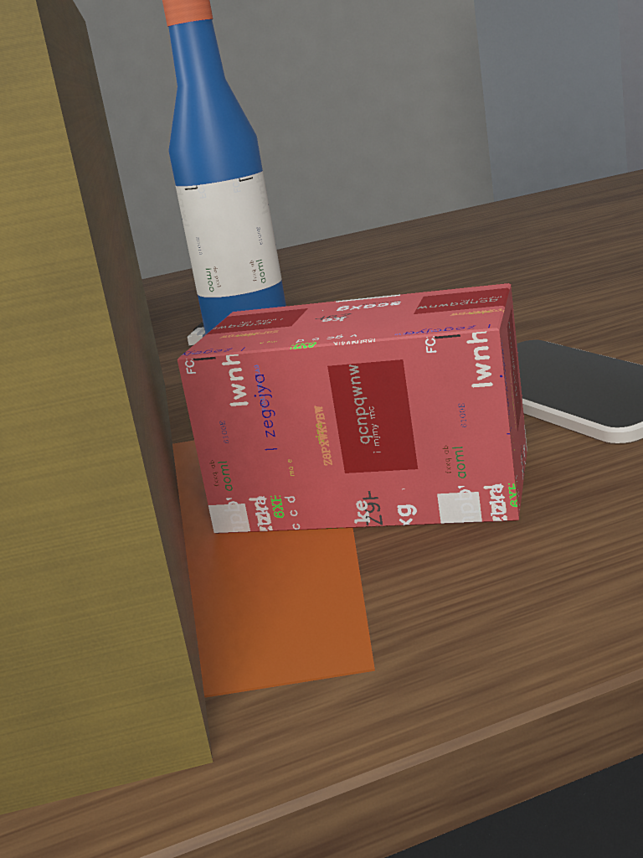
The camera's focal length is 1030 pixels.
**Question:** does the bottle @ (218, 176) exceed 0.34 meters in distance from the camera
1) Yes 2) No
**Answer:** 1

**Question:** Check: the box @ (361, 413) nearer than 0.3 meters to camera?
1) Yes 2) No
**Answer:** 2

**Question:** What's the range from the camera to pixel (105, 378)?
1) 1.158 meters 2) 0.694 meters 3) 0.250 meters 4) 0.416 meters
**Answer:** 3

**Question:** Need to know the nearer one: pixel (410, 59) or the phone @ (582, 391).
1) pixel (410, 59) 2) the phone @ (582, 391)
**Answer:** 2

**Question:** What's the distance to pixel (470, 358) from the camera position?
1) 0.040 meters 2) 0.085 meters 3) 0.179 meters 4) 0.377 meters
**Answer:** 4

